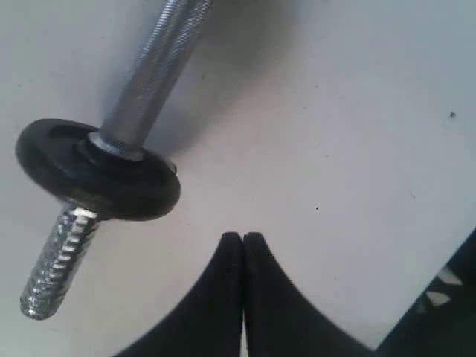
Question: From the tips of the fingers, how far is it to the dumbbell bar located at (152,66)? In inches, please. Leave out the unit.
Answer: 4.7

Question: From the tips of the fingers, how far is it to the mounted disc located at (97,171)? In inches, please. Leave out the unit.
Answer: 3.9

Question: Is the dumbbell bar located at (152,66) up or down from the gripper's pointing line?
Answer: up

